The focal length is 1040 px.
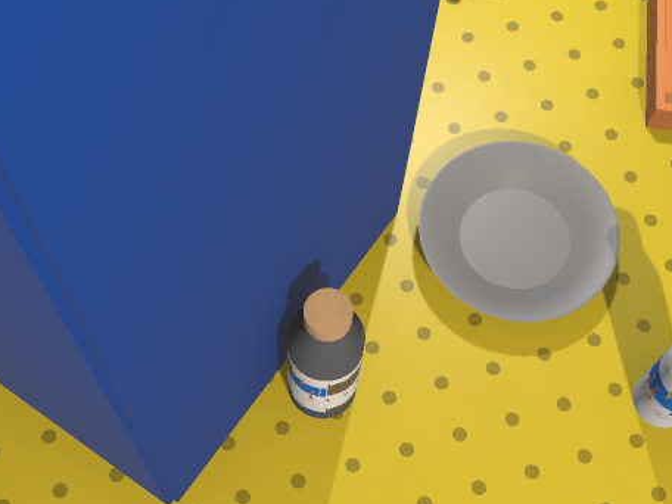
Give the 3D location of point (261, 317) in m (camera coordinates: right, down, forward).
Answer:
(-0.046, 0.040, 0.635)

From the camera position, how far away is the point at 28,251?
13.36 inches

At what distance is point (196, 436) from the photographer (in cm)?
66.0

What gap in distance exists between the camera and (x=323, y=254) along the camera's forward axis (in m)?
0.683

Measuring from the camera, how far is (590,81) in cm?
88.0

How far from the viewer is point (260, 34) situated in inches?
15.67

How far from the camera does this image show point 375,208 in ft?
2.433

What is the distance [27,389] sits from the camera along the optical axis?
0.669 m

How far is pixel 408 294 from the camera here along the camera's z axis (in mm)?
792

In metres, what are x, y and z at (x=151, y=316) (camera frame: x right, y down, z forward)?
(-0.083, 0.029, 0.463)

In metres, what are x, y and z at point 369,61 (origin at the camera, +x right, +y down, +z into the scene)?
(0.017, -0.097, 0.536)

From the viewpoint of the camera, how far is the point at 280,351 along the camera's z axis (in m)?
0.734
